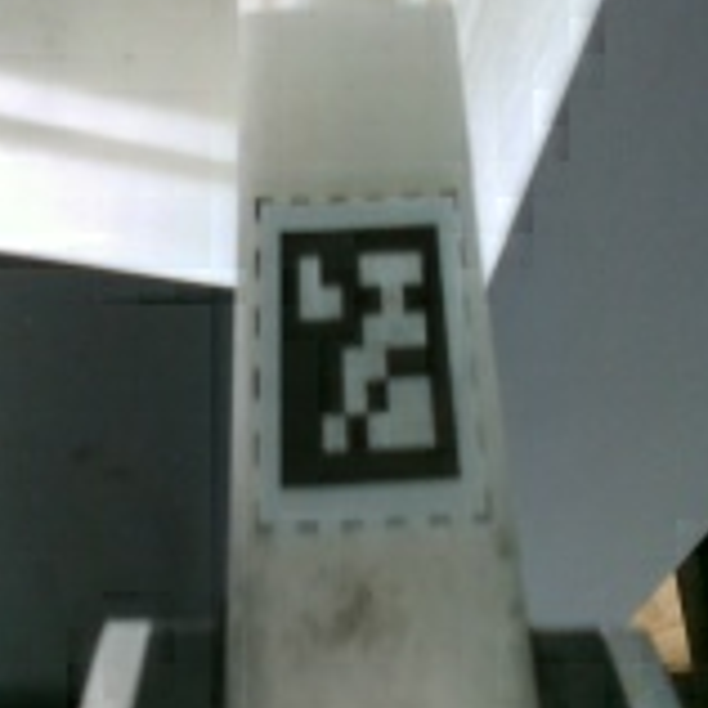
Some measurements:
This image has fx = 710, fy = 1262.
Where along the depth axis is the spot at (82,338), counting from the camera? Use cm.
The camera is 21.5 centimetres from the spot at (82,338).
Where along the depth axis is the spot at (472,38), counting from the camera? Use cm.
The camera is 13.0 centimetres from the spot at (472,38).
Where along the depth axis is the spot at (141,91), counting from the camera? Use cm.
The camera is 13.5 centimetres from the spot at (141,91).
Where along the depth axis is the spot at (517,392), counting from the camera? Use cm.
The camera is 25.2 centimetres from the spot at (517,392).
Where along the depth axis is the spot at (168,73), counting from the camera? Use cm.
The camera is 13.8 centimetres from the spot at (168,73).
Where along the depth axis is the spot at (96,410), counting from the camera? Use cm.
The camera is 23.6 centimetres from the spot at (96,410).
